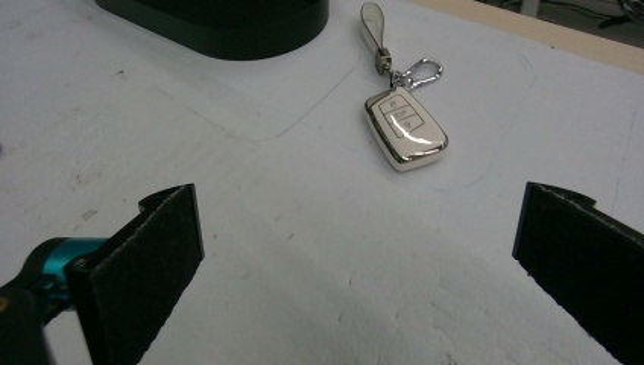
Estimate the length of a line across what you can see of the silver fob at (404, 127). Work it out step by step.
Physical size ≈ 4.0 cm
Edge pixels: (378, 144), (427, 114)
Size in pixels = √((427 − 378)² + (144 − 114)²) = 57 px
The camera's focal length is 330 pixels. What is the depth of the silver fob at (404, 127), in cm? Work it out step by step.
Depth = focal length × physical size ÷ size in pixels = 330 × 4.0 ÷ 57 = 23.2 cm
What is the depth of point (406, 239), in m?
0.189
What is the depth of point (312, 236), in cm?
19.1
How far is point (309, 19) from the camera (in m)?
0.286
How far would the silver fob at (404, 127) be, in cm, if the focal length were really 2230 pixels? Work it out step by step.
Depth = focal length × physical size ÷ size in pixels = 2230 × 4.0 ÷ 57 = 156.5 cm
